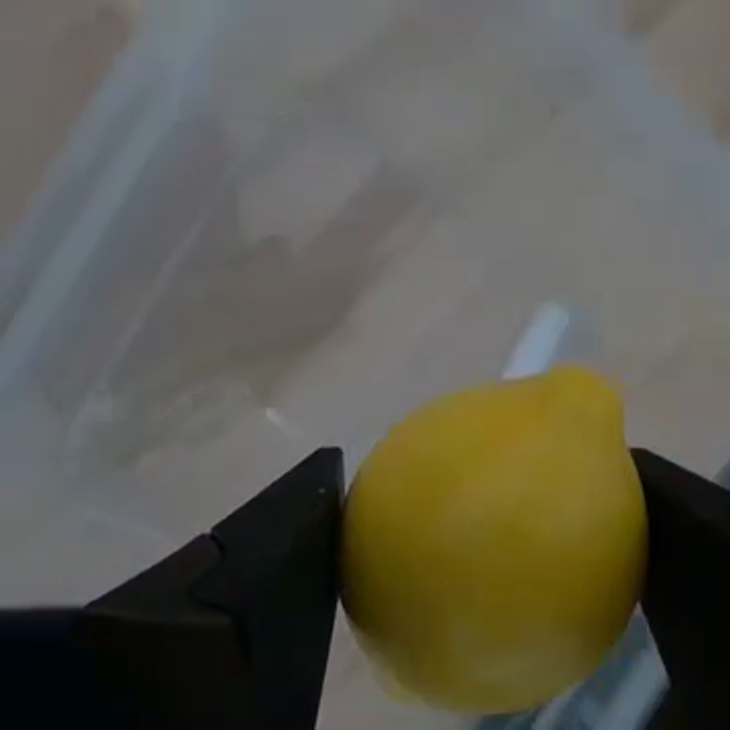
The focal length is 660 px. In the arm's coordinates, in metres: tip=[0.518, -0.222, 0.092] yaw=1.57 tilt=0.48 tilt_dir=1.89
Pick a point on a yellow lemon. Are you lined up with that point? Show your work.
Yellow lemon: pixel (497, 532)
Spot straight below the gripper: (485, 485)
Error right in the picture ~ -0.012 m
Error up in the picture ~ 0.004 m
Picture right, in the arm's axes = (cos(yaw), sin(yaw)) = (cos(1.57), sin(1.57)) = (0.001, 1.000)
Picture up, in the arm's axes = (-sin(yaw), cos(yaw)) = (-1.000, 0.001)
Move = error right * picture right + error up * picture up = -0.012 * (0.001, 1.000) + 0.004 * (-1.000, 0.001) = (-0.004, -0.012) m
New position = tip + move = (0.518, -0.222) + (-0.004, -0.012) = (0.514, -0.234) m
Length of the move = sqrt((-0.004)**2 + (-0.012)**2) = 0.013 m
Lined up (within 0.02 m)? 0.013 < 0.02, so yes
